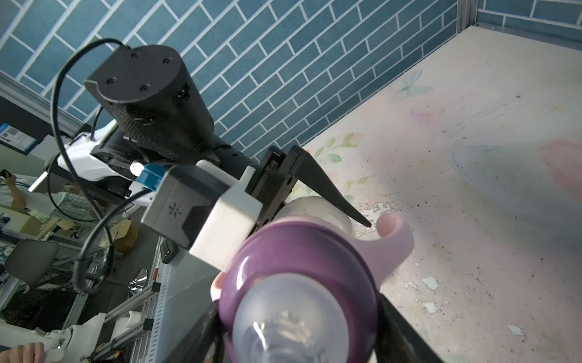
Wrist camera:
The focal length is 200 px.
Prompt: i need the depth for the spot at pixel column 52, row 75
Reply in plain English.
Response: Measured from the camera, the spot at pixel column 52, row 75 is 47 centimetres away.

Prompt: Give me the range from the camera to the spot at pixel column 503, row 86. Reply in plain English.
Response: The depth of the spot at pixel column 503, row 86 is 44 centimetres.

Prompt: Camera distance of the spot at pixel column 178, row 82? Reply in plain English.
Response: The spot at pixel column 178, row 82 has a depth from the camera of 14 centimetres.

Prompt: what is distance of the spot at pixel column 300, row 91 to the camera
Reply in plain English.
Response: The spot at pixel column 300, row 91 is at a depth of 62 centimetres.

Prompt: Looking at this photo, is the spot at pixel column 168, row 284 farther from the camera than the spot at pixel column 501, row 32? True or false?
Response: True

